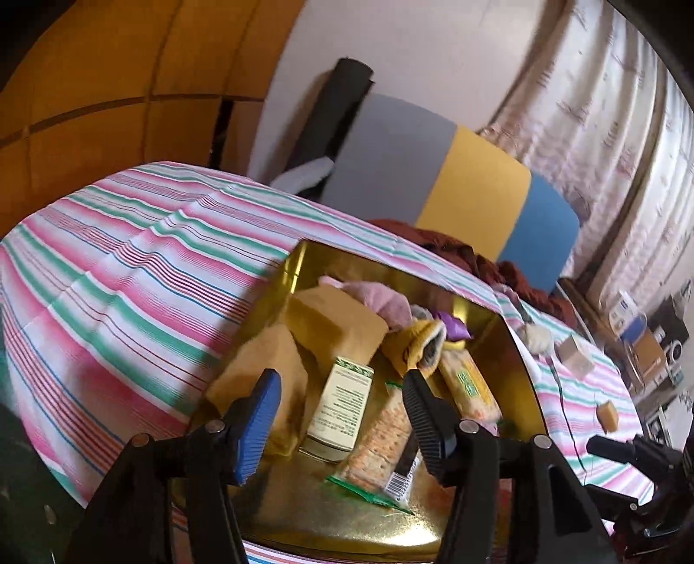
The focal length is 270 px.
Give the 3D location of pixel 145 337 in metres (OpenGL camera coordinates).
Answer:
(-0.163, -0.028, -0.178)

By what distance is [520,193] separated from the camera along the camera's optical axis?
0.830 meters

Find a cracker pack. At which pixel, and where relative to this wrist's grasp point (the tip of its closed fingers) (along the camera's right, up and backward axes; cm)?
(382, 438), offset (2.8, -5.6, -3.0)

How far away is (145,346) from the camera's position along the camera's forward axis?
172mm

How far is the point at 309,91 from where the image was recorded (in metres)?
0.964

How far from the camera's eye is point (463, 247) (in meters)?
0.702

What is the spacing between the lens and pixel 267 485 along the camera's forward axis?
0.134 metres

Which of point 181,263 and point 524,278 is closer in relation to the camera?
point 181,263

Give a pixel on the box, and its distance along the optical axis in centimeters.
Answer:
(343, 408), 16.2 centimeters

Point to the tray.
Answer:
[516, 347]

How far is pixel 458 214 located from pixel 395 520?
39.35 inches

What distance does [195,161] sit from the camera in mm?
789

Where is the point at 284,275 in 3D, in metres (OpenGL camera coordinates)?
(-0.054, 0.026, -0.250)

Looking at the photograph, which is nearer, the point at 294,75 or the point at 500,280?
the point at 500,280

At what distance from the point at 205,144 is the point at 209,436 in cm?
107.6

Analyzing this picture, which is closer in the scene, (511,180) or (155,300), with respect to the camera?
(155,300)

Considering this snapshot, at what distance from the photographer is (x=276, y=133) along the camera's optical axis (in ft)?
3.671

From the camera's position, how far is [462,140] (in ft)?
2.624

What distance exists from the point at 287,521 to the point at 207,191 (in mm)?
481

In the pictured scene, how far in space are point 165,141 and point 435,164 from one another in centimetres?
92.9
